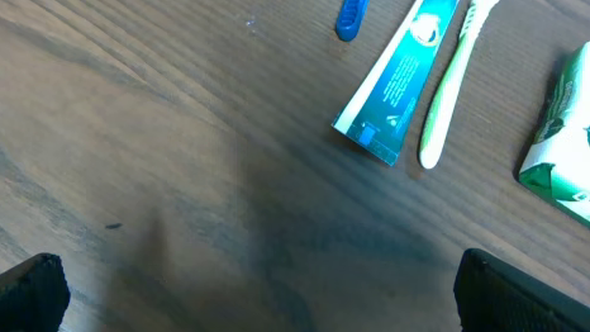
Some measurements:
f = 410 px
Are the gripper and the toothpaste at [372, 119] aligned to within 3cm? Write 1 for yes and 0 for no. 0
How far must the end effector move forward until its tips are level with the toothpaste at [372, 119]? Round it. 0.10m.
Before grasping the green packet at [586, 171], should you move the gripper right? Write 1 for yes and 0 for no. 1
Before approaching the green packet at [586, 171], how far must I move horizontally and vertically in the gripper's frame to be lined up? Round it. Right 0.14m; down 0.02m.
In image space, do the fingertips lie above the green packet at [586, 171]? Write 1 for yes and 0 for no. 0.
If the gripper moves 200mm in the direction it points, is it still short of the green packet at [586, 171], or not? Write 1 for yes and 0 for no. 0
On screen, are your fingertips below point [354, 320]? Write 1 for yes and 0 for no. 0.
